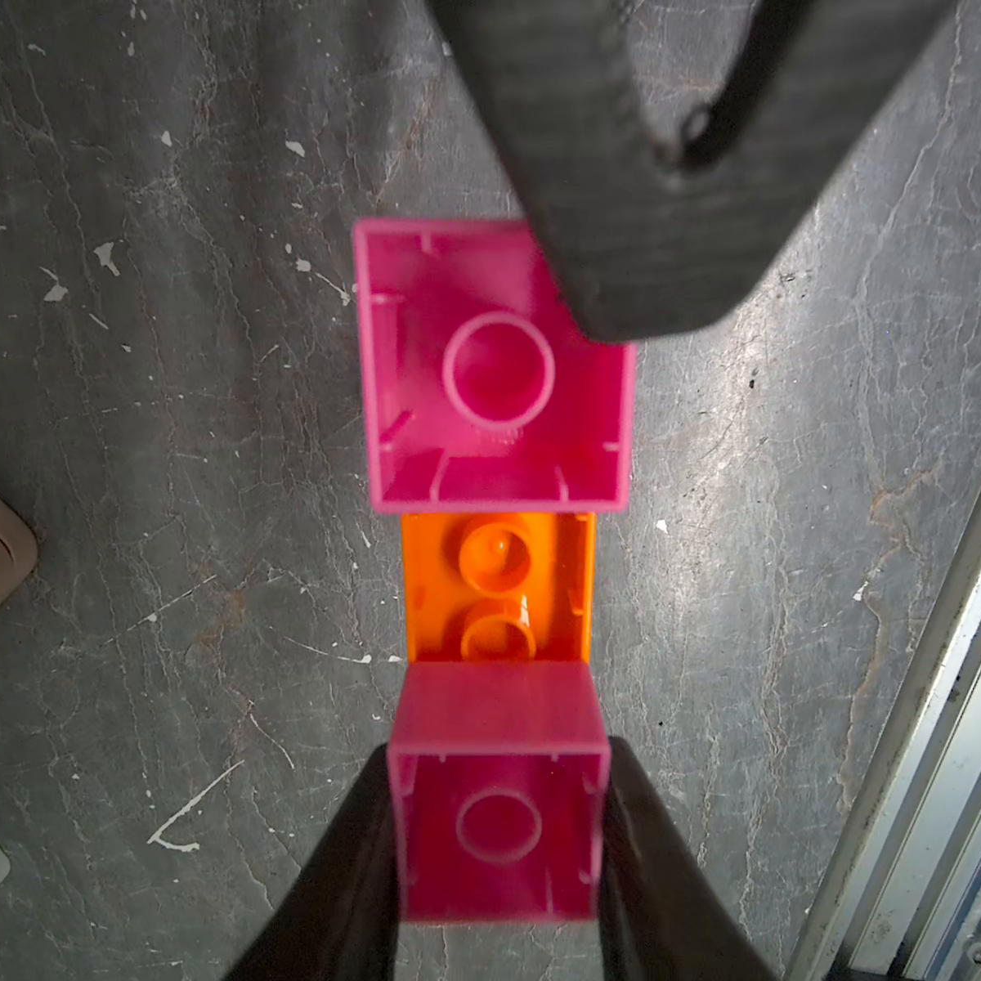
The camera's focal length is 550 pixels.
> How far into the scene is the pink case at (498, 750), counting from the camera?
Maybe 7.8 centimeters.
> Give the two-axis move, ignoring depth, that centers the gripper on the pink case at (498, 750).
0.0 centimeters to the left and 1.9 centimeters up.
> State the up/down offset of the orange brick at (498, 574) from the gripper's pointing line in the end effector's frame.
A correction of 3.3 centimeters up.
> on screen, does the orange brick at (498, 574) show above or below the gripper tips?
The orange brick at (498, 574) appears above the gripper tips in the image.
